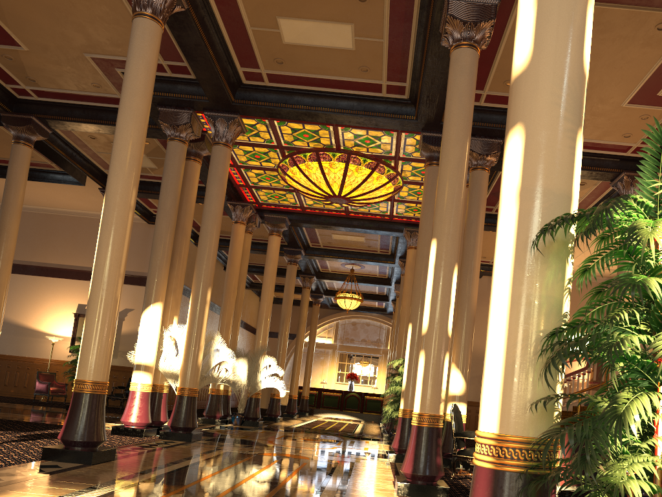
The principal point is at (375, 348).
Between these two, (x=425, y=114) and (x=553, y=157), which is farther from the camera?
(x=425, y=114)

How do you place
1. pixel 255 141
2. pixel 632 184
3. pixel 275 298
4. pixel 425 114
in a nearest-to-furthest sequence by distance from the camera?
pixel 425 114 → pixel 632 184 → pixel 255 141 → pixel 275 298

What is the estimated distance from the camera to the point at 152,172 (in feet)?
46.8

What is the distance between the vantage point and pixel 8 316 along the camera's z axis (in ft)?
60.3

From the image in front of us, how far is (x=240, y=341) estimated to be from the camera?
92.3 feet

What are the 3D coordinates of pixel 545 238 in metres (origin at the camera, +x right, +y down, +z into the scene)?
(0.72, -0.47, 2.39)

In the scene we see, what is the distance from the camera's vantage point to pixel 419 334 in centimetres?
990

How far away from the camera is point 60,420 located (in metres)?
11.3

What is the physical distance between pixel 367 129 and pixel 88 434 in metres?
7.42

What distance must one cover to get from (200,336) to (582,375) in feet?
33.3

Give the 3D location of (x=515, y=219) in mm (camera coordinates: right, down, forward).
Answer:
(603, -564, 2446)

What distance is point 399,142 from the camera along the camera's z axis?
11.2m

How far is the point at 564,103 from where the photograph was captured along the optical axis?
2.45 meters

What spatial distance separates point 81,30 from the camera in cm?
863

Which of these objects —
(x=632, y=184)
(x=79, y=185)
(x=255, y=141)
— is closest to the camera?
(x=632, y=184)

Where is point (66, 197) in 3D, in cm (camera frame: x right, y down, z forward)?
(-960, -468, 1737)

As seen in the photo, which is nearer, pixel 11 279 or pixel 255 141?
pixel 255 141

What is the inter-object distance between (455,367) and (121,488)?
612 cm

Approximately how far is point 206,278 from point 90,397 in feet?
13.3

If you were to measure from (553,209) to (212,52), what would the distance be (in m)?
7.90

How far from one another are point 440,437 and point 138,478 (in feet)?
10.6

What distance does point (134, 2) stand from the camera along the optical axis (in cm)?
686

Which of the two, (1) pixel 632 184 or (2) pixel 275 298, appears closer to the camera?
(1) pixel 632 184
